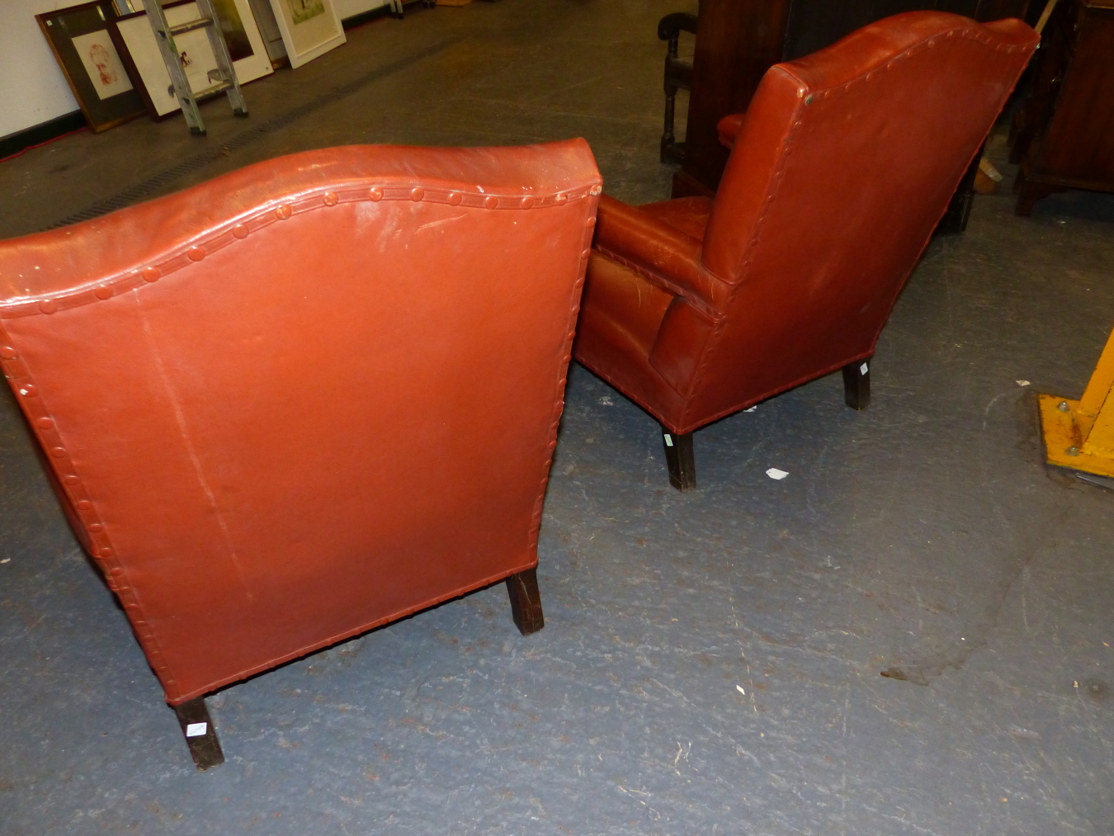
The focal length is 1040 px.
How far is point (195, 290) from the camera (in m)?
1.323
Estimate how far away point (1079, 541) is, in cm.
222.6
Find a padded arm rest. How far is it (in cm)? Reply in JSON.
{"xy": [656, 252], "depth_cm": 206.2}
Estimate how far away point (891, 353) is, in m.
2.805
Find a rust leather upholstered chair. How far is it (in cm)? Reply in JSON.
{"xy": [795, 226], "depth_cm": 188.6}
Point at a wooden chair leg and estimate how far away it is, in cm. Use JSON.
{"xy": [200, 733], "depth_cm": 184.0}
